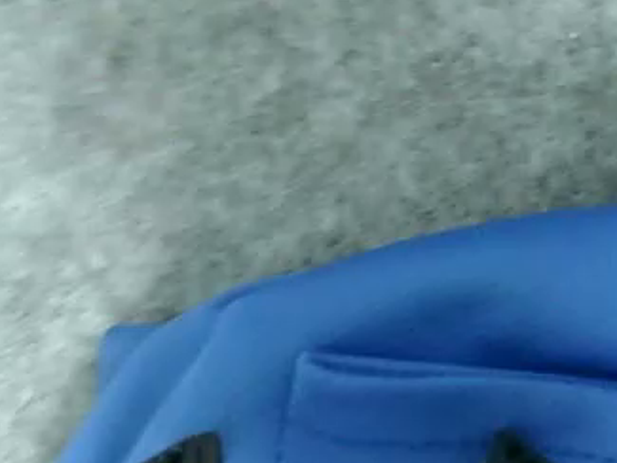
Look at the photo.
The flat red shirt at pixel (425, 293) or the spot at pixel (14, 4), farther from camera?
No flat red shirt visible
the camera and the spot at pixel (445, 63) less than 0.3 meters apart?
Yes
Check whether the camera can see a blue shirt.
Yes
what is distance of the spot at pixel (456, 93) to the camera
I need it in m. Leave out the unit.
0.165
